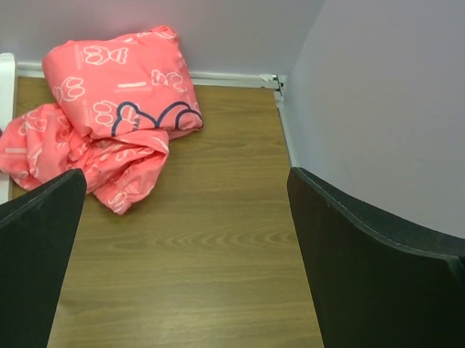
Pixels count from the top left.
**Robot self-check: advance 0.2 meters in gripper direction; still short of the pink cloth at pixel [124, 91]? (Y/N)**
Y

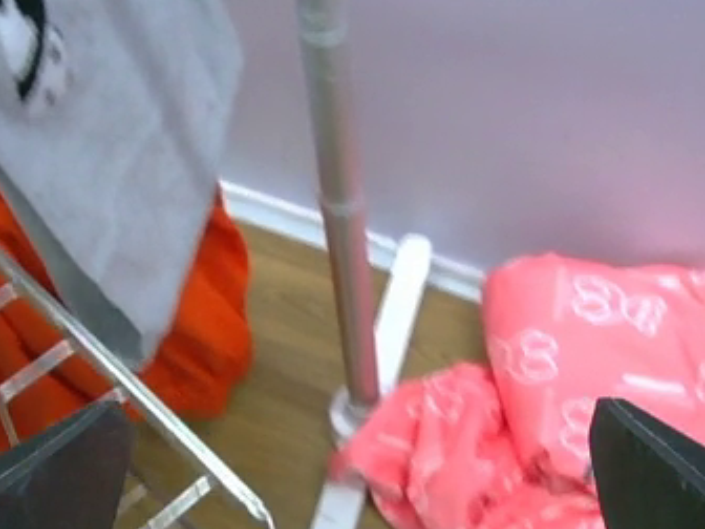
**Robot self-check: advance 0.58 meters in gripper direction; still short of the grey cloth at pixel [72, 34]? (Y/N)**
N

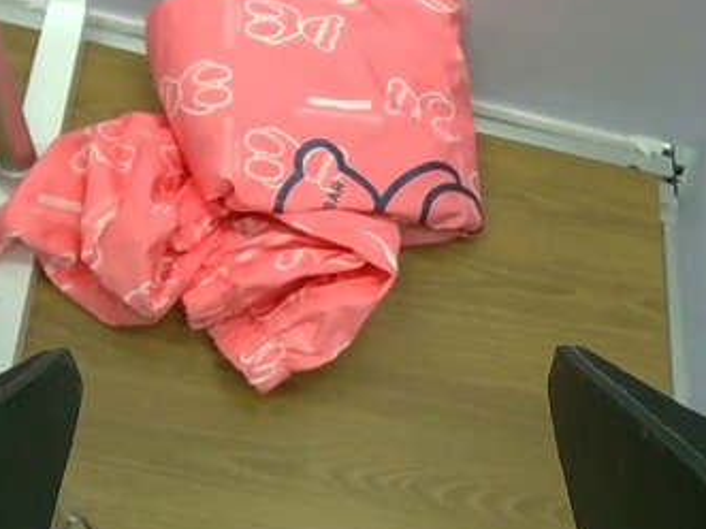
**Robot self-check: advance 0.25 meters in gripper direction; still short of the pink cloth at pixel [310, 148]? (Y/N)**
Y

